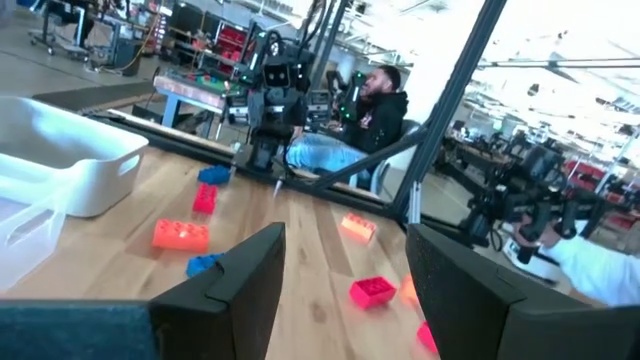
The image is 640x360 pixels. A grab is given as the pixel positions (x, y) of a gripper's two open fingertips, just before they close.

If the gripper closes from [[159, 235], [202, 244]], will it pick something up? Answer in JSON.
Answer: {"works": false, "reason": "too_narrow"}

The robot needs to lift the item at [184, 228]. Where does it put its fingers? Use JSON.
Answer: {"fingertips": [[147, 233], [212, 245]]}

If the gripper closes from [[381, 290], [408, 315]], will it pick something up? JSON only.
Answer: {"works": false, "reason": "finger_hits_object"}

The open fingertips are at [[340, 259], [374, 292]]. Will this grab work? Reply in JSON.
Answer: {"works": false, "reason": "finger_hits_object"}

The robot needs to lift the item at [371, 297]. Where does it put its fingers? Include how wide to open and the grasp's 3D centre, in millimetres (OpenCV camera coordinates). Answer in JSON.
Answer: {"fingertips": [[358, 277], [398, 313]], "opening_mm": 77, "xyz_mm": [79, 159, 462]}

